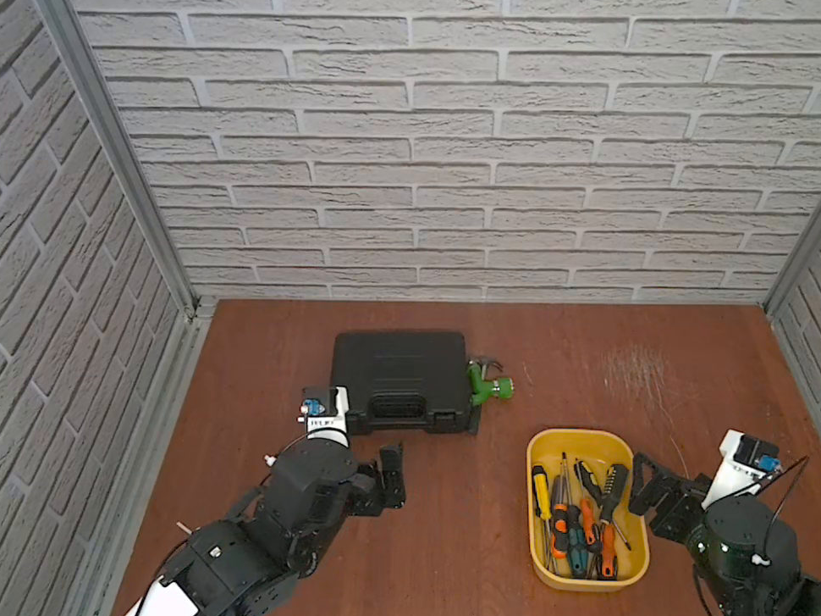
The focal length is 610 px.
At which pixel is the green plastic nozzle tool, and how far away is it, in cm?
(482, 390), 106.6 cm
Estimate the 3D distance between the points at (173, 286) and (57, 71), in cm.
44.4
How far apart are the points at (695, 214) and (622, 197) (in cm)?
14.5
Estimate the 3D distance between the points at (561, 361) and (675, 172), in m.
0.381
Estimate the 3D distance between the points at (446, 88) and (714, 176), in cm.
48.3
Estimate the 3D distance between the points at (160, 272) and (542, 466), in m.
0.798
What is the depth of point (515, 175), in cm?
104.7
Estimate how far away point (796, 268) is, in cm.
116.5
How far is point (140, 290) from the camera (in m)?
1.099
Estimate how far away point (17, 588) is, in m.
0.787
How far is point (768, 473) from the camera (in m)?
0.613
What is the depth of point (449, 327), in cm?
120.6
